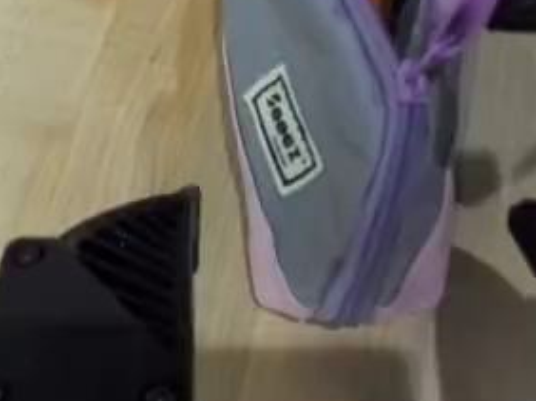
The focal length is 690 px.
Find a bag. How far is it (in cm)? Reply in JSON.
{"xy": [344, 88], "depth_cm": 20.4}
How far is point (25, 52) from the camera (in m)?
0.299
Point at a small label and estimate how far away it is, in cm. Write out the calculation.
Location: (289, 147)
Endpoints: (262, 78), (303, 185)
Size in pixels = sqrt((303 - 262)**2 + (185 - 78)**2) = 115 px
Actual size ~ 3.9 cm
Depth = focal length * actual size / size in pixels = 690 * 3.9 / 115 = 23.4 cm
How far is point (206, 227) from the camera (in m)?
0.273
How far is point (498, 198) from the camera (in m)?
0.284
